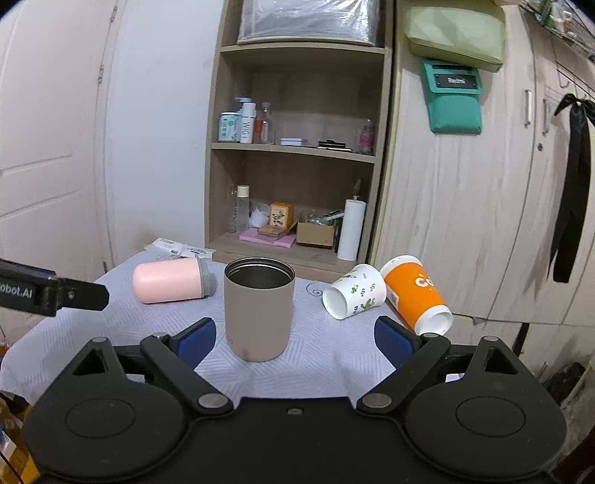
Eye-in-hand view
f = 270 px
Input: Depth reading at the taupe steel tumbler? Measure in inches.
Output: 10.6 inches
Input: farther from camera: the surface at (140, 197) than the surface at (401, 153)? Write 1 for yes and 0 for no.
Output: 1
